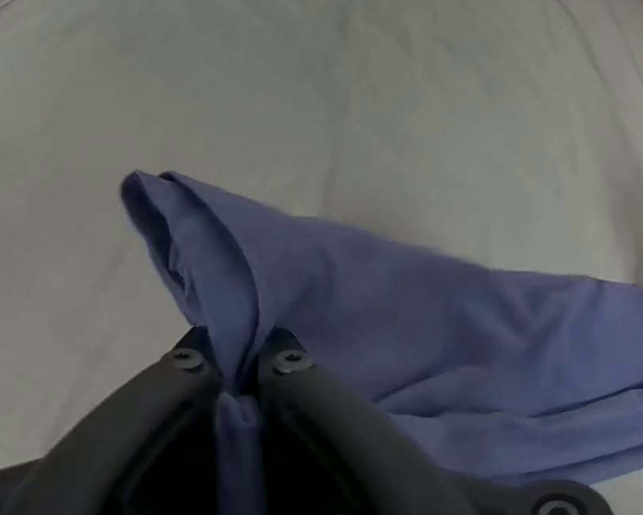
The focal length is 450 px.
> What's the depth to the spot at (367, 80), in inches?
about 14.6 in
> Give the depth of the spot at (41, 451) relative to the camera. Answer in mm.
about 198 mm
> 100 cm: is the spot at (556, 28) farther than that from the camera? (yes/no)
no
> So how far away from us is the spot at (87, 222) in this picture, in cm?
about 25.1 cm
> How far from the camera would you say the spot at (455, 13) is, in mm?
about 466 mm
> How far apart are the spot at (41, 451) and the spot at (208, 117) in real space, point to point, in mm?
about 248 mm
